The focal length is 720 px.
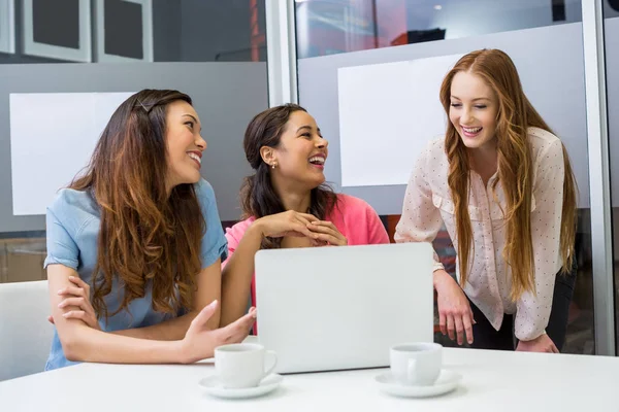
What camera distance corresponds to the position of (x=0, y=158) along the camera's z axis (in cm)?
312

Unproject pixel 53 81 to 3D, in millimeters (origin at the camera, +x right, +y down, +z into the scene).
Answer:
(-1127, -547, 3182)

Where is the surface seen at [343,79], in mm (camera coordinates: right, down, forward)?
(150, -564, 3227)

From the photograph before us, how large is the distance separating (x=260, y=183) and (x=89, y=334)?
1.21 meters

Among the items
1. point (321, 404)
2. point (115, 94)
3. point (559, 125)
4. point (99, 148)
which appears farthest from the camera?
point (115, 94)

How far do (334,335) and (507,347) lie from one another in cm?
126

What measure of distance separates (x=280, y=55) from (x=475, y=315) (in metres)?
1.58

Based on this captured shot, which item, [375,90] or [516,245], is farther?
[375,90]

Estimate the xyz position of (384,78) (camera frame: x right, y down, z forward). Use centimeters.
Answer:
(32, -55, 313)

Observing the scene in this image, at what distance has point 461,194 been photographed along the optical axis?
2266 millimetres

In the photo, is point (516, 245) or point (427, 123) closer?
point (516, 245)

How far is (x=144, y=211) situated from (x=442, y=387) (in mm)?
1005

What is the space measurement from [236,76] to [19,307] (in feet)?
5.49

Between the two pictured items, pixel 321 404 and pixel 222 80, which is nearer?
pixel 321 404

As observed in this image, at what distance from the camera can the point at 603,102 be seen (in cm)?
264

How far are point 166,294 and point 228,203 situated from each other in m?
1.46

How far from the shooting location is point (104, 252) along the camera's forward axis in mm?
1839

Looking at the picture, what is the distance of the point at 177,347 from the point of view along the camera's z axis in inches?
57.9

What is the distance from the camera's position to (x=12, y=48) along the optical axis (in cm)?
316

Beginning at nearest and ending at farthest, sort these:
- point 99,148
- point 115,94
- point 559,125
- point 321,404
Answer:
point 321,404, point 99,148, point 559,125, point 115,94

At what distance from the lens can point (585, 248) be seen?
2.70 meters

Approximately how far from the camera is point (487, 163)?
7.62ft

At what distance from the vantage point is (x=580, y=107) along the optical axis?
8.79 feet
